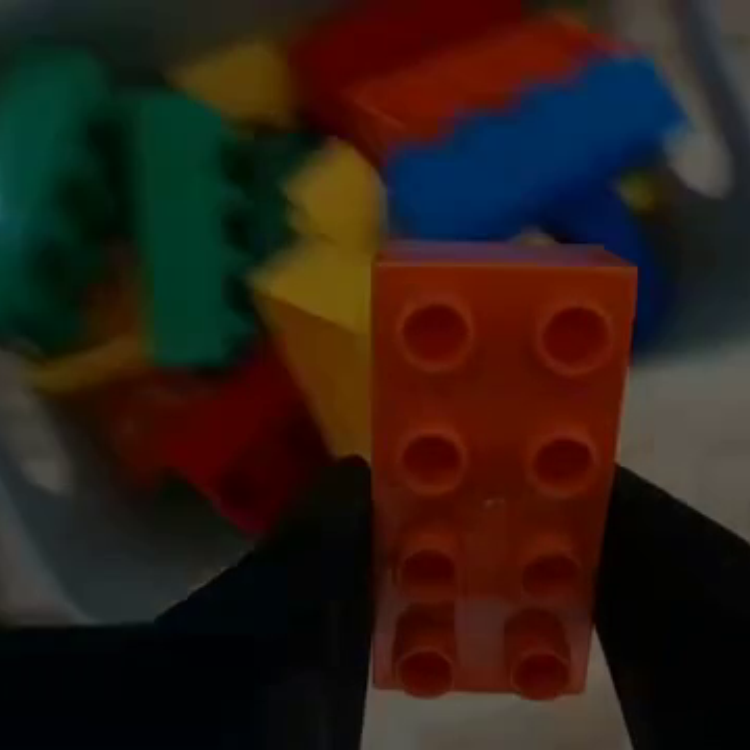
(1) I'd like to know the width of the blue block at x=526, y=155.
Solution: 2.0 cm.
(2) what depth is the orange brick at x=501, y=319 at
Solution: 7.9 cm.
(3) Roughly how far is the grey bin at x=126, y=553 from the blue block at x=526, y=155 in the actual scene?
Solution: 12.9 cm.
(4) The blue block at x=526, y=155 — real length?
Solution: 6.3 cm.
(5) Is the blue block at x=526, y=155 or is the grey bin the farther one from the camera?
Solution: The grey bin.
